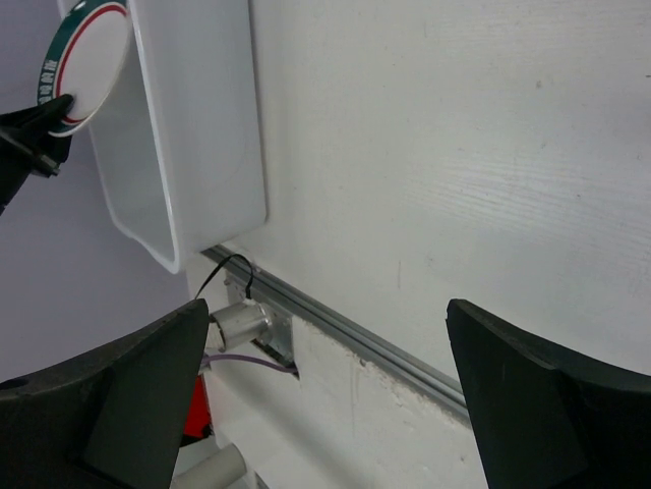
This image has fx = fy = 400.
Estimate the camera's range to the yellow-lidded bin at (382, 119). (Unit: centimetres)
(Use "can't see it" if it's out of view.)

can't see it

Find the depth of the bin at (203, 131). (Unit: centimetres)
(Use "can't see it" if it's out of view.)

Somewhere near 44.8 cm.

